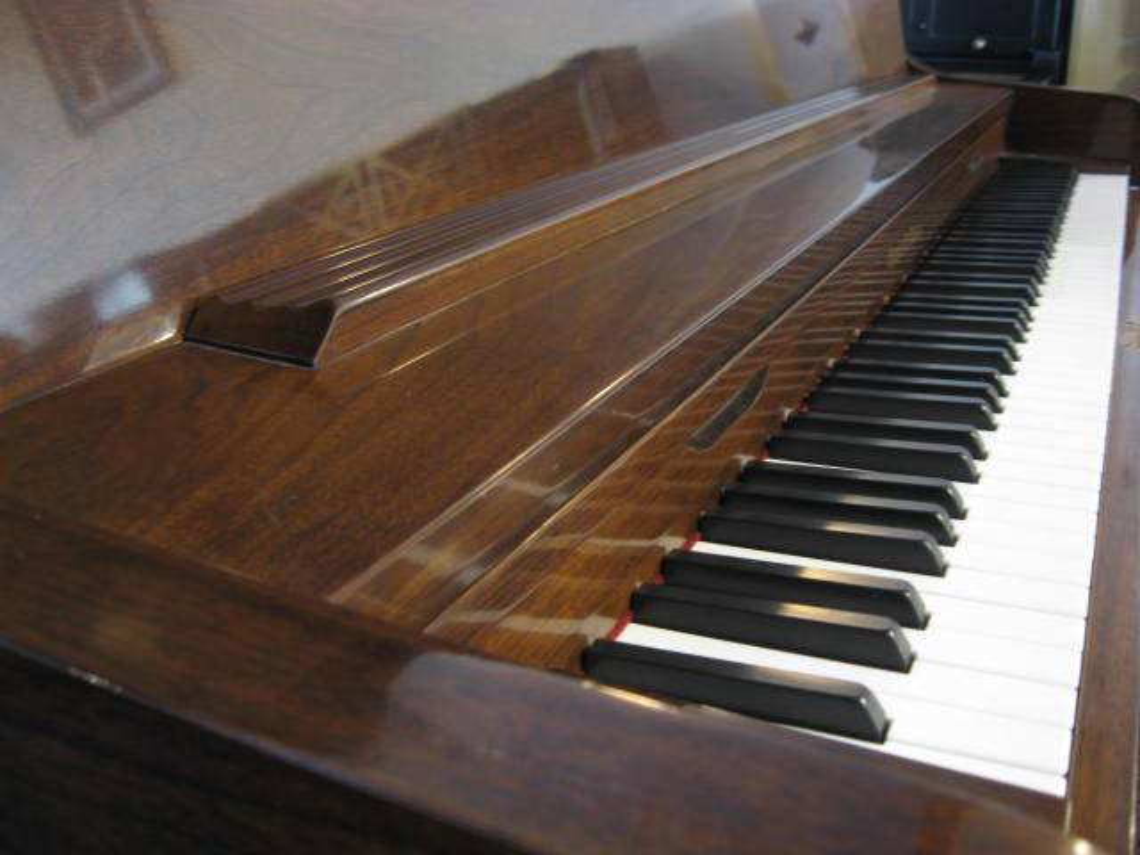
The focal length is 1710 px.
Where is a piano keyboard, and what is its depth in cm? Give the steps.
Location: (920, 510)
Endpoints: (797, 724), (1112, 179)
Size in the image = √((1112 - 797)² + (724 - 179)²) = 629 px
True size ≈ 55.0 cm
Distance from the camera = focal length · true size / size in the image = 1710 · 55.0 / 629 = 149.5 cm
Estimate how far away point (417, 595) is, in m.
1.106
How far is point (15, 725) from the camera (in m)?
0.982
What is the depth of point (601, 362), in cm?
135.6
